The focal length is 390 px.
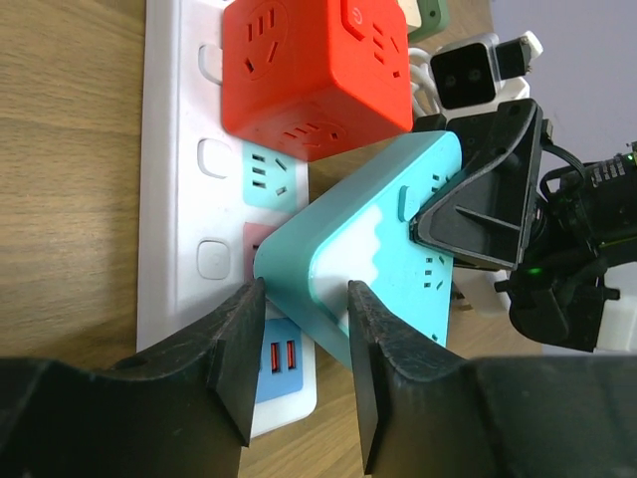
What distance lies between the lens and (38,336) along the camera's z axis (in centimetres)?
12.9

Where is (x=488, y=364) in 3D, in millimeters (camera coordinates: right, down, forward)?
(14, 10, 33)

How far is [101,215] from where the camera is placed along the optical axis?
0.150 meters

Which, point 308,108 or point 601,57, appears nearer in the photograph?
point 308,108

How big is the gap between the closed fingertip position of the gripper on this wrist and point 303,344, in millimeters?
46

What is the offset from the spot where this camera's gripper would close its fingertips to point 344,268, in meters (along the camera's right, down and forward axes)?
(0.015, -0.007, 0.002)

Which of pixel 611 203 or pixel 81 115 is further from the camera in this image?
pixel 611 203

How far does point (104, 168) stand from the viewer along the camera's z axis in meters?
0.153

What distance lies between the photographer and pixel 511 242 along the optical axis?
0.723ft

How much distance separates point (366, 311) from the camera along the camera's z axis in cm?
10.8

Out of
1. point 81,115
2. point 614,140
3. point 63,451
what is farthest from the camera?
point 614,140

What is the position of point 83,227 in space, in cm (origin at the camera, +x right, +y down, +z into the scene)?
(-8.9, -0.6, 14.4)

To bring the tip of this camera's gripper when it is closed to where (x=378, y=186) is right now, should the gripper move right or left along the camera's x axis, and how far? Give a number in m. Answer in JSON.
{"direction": "right", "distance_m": 0.031}

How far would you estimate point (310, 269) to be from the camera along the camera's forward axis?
0.137 meters

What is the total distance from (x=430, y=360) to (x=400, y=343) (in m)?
0.012

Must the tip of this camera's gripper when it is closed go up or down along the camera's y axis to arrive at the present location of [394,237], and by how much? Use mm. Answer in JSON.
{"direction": "up", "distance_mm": 19}

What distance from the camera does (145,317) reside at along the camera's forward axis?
0.499 feet

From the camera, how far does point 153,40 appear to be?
0.530 feet

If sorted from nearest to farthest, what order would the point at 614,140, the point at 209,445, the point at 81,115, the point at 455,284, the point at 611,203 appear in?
the point at 209,445, the point at 81,115, the point at 611,203, the point at 455,284, the point at 614,140

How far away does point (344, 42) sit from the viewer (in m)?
0.132

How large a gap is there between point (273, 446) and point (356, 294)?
12.3 centimetres

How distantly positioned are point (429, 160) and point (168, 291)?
5.23 inches

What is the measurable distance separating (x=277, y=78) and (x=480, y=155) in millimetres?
128

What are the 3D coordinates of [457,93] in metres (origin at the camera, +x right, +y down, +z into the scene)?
(0.099, -0.110, 0.281)

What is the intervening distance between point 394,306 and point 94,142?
0.143 m

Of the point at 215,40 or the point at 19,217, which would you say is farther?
the point at 215,40

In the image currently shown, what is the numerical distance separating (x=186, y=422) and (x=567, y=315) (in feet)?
1.045
